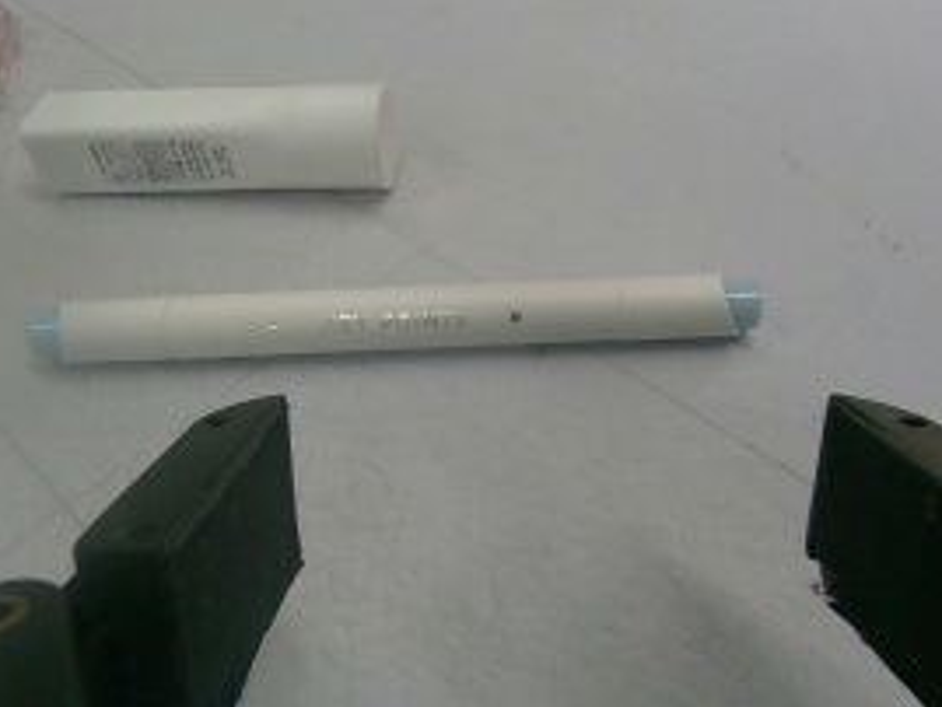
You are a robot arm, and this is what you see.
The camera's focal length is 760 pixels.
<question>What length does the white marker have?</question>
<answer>5.7 inches.</answer>
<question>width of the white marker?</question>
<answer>0.5 inches.</answer>
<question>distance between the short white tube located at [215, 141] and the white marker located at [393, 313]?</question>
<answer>2.7 inches.</answer>
